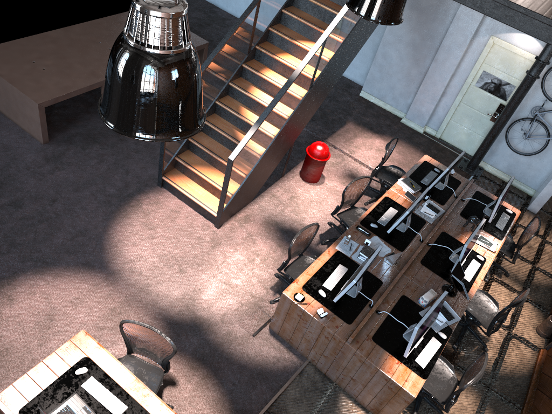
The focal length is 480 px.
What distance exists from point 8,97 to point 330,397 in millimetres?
6201

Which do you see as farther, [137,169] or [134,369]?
[137,169]

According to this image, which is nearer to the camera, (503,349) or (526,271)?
(503,349)

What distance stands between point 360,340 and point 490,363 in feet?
7.45

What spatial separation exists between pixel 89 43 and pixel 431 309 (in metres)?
6.93

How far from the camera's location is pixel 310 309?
5292 millimetres

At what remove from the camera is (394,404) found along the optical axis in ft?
16.6

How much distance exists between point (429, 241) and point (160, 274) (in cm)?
362

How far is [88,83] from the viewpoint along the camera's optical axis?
24.0 ft

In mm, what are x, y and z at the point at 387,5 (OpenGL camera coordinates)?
(797, 1434, -3404)

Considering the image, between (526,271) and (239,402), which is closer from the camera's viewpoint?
(239,402)

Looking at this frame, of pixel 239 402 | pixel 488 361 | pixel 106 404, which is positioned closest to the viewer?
pixel 106 404

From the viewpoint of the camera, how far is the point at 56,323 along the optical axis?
17.3ft

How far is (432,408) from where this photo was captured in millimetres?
5602

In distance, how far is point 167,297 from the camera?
19.1 feet

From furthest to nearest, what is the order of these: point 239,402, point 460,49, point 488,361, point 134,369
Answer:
point 460,49 → point 488,361 → point 239,402 → point 134,369

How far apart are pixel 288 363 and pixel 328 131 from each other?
16.4 ft

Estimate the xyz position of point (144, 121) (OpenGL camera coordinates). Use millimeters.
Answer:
(-507, 329, -1838)

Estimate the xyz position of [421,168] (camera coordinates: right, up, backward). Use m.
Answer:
(2.35, 0.62, -7.74)

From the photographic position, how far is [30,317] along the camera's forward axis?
5.27 m

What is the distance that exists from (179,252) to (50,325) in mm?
1783

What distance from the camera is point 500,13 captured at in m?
7.04

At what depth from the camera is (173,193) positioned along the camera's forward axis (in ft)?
23.3
